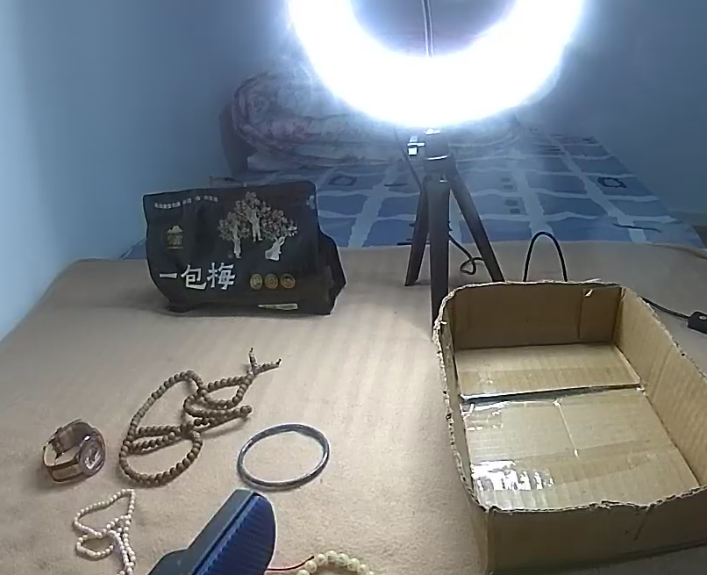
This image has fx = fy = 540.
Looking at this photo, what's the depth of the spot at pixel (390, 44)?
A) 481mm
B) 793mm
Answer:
A)
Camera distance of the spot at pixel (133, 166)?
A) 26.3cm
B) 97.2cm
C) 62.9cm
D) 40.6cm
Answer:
B)
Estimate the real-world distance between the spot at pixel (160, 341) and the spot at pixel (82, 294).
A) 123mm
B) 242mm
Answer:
B)
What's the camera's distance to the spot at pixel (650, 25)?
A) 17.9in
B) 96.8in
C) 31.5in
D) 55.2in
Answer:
D)
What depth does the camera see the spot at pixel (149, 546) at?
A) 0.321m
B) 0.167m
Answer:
A)
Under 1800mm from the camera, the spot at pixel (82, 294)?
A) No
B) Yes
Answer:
B)
